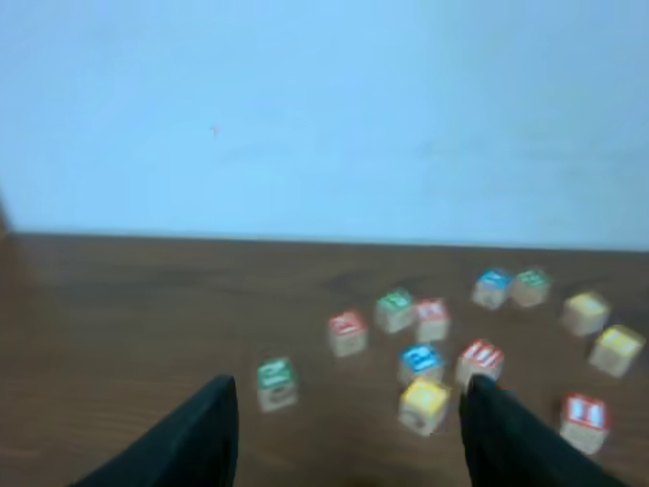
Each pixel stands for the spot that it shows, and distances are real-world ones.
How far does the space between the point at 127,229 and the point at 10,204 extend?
18.1 centimetres

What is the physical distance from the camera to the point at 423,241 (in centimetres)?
64.2

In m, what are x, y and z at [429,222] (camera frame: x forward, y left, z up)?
(0.625, -0.151, 0.030)

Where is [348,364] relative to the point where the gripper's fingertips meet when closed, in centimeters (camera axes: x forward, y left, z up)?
(35.4, -2.1, -9.0)

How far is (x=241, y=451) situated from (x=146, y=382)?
0.130m

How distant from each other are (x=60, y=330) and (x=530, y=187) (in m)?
0.608

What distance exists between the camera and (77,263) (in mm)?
625

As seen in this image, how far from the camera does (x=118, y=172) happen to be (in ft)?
2.101

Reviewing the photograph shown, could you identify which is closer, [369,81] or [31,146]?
[369,81]

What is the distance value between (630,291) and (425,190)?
290mm

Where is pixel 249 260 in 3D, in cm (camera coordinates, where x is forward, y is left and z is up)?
(61.9, 10.4, -2.4)

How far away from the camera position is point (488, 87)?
1.721 ft

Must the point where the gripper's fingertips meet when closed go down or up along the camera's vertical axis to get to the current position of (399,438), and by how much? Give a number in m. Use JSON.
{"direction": "down", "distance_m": 0.135}

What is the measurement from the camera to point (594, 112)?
52.4 cm

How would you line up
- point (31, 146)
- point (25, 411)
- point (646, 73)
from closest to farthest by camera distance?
point (25, 411) < point (646, 73) < point (31, 146)

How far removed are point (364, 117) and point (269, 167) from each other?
0.481 feet

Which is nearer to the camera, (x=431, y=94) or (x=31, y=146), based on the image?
(x=431, y=94)

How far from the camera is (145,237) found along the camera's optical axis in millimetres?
683

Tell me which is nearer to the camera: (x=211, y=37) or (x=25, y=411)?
(x=25, y=411)

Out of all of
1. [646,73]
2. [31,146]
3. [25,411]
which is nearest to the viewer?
[25,411]

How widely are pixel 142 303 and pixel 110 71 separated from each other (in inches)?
11.73

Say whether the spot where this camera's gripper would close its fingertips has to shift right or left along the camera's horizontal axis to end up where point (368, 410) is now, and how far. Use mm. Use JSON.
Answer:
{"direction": "right", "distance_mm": 37}

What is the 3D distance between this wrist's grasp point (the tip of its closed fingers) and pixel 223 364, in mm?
385

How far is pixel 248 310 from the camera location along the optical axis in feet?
1.729

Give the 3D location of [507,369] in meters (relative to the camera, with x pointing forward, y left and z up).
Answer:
(0.434, -0.186, -0.128)

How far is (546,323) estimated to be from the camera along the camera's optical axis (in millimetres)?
488

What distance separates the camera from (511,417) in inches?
2.80
